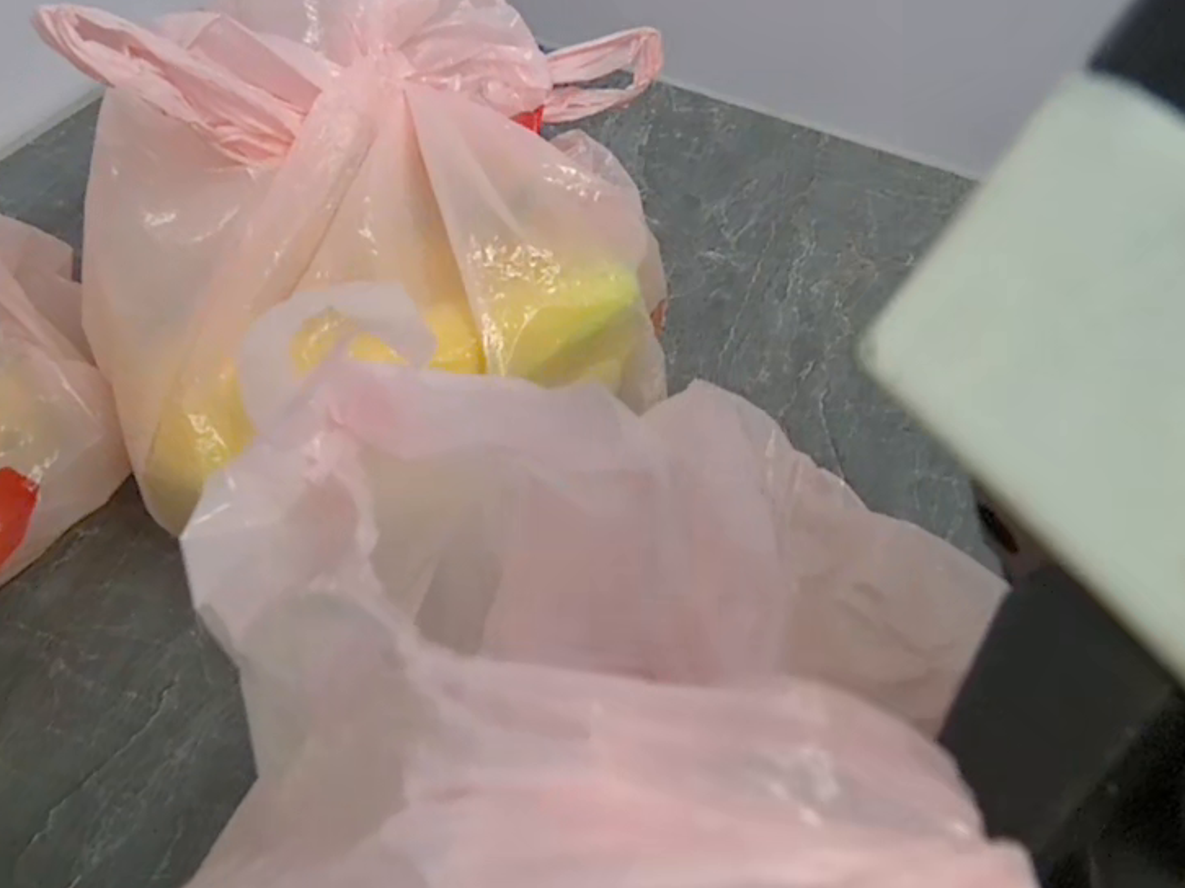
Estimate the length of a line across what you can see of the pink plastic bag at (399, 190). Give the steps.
Physical span ≈ 20.1 cm
Endpoints: (88, 272), (592, 141)
Apparent span = √((592 - 88)² + (272 - 141)²) = 521 px
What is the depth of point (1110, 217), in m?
0.067
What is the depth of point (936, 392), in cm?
7.1
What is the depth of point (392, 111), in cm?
38.3
